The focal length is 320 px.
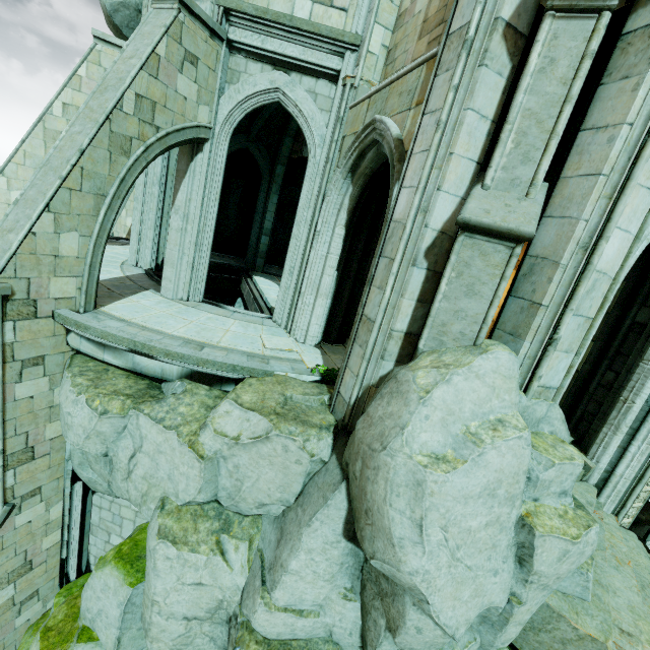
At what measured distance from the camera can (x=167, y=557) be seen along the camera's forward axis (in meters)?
4.95

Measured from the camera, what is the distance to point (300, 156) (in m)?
17.4

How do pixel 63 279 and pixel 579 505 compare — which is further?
pixel 63 279

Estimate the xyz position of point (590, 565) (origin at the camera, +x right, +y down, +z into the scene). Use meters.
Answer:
(3.37, 3.05, 4.12)

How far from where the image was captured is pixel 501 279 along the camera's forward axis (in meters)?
3.77

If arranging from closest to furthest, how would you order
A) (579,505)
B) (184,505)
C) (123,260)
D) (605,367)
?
(579,505) < (184,505) < (605,367) < (123,260)

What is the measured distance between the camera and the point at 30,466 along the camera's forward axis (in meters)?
7.05

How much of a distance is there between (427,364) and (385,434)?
0.99 metres

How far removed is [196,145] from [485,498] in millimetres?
9253

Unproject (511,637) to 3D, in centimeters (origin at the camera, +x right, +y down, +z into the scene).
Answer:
(215, 361, 376)

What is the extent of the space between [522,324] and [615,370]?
4.49 metres

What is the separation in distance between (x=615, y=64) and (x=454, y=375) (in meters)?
3.75

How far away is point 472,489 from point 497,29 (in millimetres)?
5105

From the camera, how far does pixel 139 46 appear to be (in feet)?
21.1

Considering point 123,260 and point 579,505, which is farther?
point 123,260

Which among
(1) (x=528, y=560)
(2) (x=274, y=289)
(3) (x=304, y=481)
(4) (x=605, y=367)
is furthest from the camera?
(2) (x=274, y=289)

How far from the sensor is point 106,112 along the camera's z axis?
19.7 ft

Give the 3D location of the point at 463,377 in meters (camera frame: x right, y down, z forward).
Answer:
(1.55, 0.59, 3.64)

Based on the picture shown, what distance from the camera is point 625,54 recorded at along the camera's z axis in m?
3.42

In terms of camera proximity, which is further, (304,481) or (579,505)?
(304,481)

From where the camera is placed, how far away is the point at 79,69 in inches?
374

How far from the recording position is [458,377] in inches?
143

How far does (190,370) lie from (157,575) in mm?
3284
